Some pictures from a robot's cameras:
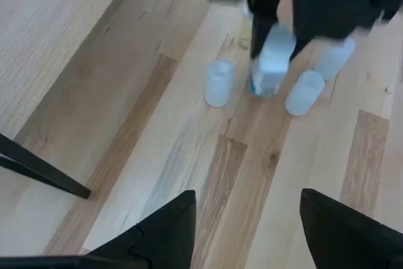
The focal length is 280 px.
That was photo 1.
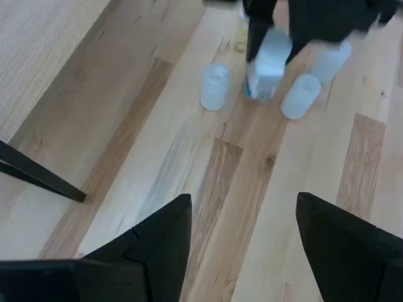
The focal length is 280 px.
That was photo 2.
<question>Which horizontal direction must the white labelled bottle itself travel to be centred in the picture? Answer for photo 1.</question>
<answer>Left</answer>
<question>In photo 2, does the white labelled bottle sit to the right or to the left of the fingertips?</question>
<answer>Right</answer>
